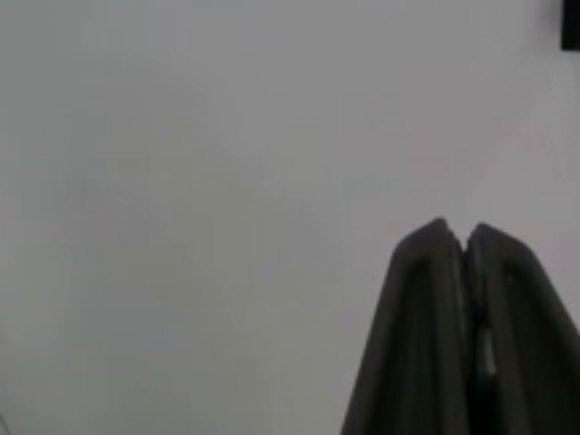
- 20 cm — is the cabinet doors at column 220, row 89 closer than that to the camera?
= No
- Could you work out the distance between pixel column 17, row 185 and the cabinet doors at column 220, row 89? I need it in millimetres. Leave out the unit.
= 132
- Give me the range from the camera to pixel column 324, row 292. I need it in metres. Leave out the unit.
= 0.456
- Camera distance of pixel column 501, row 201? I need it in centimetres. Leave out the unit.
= 39.7
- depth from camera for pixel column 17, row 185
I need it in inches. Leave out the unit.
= 18.4
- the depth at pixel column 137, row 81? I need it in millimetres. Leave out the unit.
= 410
